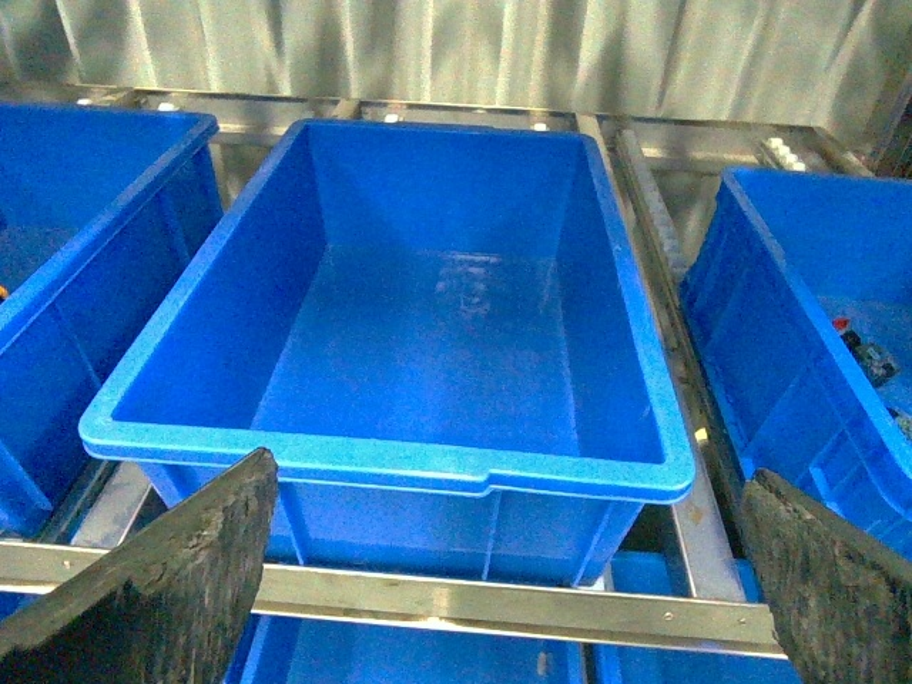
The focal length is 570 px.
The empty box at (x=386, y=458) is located 21.0 centimetres from the end effector's fingertips.
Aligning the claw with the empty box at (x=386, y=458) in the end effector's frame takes 4.5 centimetres left and 13.2 centimetres down.
